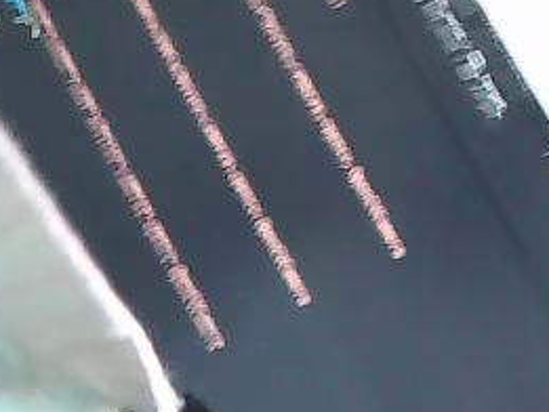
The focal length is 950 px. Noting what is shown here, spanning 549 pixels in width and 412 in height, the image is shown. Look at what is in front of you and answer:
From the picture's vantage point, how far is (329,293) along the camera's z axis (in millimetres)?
316

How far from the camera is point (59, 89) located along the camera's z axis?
12.55 inches

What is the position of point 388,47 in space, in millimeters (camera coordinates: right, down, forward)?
(35, -49, 305)

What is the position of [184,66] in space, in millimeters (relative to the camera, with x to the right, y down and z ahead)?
(-30, -46, 313)

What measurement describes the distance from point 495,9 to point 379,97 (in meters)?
0.043

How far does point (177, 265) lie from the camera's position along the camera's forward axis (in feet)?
1.055

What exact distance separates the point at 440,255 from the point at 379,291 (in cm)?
2.2

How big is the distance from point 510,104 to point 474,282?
5.7cm

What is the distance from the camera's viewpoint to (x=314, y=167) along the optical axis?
0.312 m

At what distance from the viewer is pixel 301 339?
320mm

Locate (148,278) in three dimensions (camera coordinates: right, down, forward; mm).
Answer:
(-43, 25, 323)

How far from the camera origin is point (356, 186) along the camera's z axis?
1.019 feet

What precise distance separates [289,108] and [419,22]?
0.155 feet

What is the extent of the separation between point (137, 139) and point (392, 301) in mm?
99

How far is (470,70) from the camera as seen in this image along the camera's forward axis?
0.305m

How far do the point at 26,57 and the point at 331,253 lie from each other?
0.402 ft

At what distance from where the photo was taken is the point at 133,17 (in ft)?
1.025

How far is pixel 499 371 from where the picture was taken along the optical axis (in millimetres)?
315
